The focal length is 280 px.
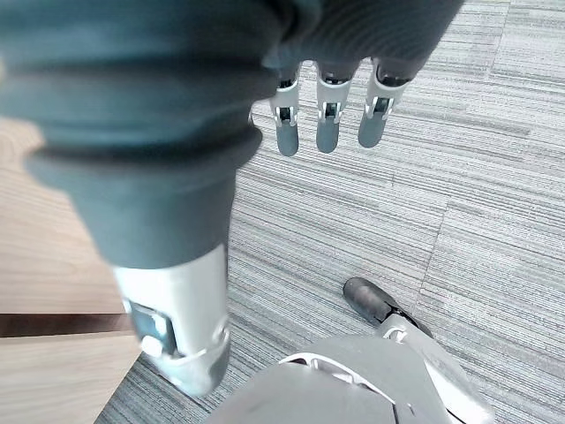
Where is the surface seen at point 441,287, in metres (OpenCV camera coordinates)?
(0.321, 0.115, 0.521)

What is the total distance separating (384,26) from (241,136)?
0.045m

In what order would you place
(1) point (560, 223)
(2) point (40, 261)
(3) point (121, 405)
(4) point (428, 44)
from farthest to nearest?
1. (3) point (121, 405)
2. (1) point (560, 223)
3. (2) point (40, 261)
4. (4) point (428, 44)

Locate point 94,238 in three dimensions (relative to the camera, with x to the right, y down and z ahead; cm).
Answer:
(-3.8, 0.3, 6.2)

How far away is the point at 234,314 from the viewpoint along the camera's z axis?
638 mm

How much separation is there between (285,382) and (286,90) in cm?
16.7

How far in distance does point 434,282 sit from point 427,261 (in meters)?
0.041

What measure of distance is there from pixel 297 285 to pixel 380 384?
431 mm

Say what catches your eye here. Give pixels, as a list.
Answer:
- wooden panel (36, 266)

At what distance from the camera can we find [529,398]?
445mm

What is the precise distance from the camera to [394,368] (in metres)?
0.203

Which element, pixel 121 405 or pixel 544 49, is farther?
pixel 121 405

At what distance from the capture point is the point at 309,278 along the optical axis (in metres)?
0.600

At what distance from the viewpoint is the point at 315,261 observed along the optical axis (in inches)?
23.80

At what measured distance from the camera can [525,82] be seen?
0.552m

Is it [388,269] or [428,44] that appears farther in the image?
[388,269]

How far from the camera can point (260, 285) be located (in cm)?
63.2

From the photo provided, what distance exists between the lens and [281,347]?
58.7cm
